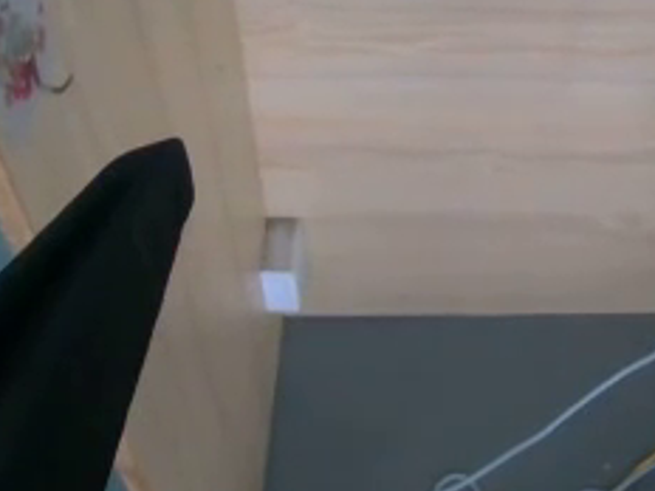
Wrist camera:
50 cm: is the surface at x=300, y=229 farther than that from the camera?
yes

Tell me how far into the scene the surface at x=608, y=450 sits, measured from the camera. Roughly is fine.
about 120 cm

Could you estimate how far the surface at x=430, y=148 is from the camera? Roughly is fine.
about 108 cm

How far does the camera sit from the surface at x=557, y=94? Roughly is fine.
about 101 cm

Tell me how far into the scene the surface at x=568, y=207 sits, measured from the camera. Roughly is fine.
about 115 cm

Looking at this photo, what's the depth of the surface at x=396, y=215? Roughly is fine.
about 117 cm

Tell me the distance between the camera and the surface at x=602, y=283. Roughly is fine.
about 126 cm

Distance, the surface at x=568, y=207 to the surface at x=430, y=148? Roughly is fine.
about 20 cm

